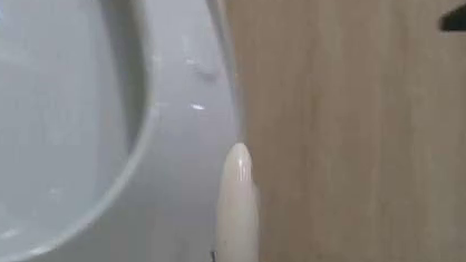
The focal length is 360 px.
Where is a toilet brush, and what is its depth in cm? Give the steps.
Pixel: (239, 230)
Endpoints: (216, 233), (259, 233)
Span in pixels = 259 − 216 = 43 px
Real span ≈ 2.0 cm
Depth = focal length × real span / span in pixels = 360 × 2.0 / 43 = 16.7 cm
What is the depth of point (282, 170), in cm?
67.9
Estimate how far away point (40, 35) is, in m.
0.283
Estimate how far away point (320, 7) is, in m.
0.659
